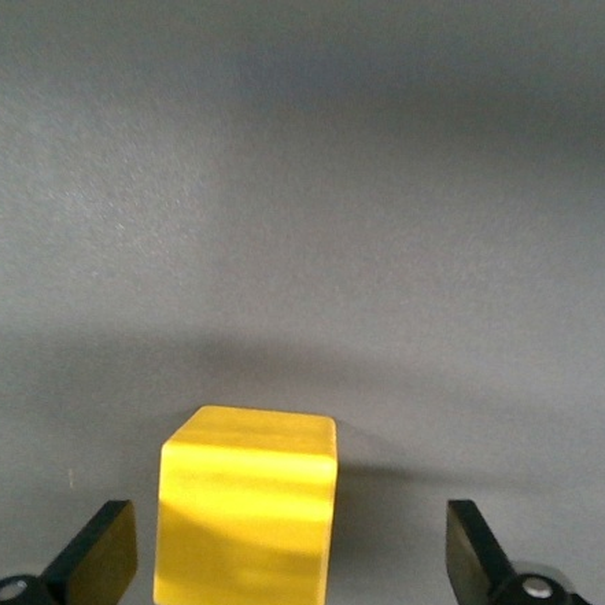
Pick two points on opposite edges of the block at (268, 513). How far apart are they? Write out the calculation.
Actual size ≈ 4.8 cm
Endpoints: (159, 504), (332, 519)
Apparent size = √((332 - 159)² + (519 - 504)²) = 174 px
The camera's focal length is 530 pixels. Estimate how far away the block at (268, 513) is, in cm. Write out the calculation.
Depth = focal length · actual size / apparent size = 530 · 4.8 / 174 = 14.6 cm
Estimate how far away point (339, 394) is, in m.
0.193
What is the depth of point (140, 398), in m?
0.194
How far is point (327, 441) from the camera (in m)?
0.164
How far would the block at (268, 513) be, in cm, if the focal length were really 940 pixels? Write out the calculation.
Depth = focal length · actual size / apparent size = 940 · 4.8 / 174 = 25.9 cm
